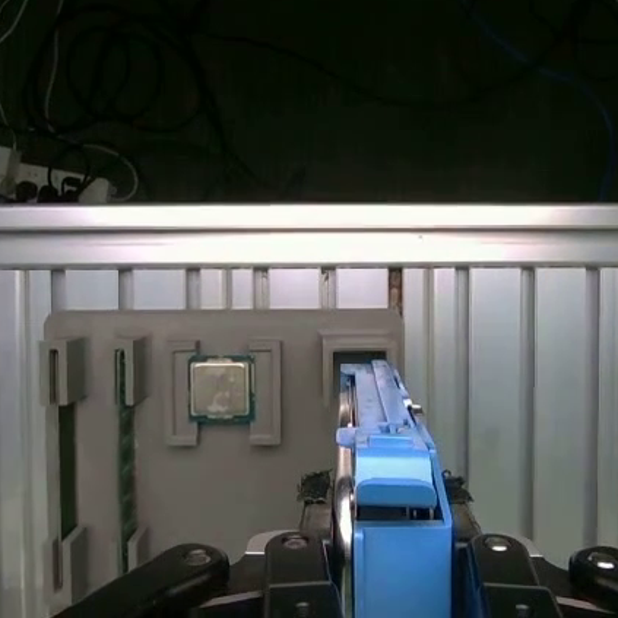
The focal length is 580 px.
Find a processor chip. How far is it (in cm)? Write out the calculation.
Position in the image: (221, 380)
Edge pixels: (220, 357), (220, 420)
Size in pixels = 420 - 357 = 63 px
Actual size: about 3.5 cm
Depth = focal length * actual size / size in pixels = 580 * 3.5 / 63 = 32.2 cm
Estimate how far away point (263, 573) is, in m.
0.102
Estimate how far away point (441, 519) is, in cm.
12.2
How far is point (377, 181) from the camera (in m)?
1.161
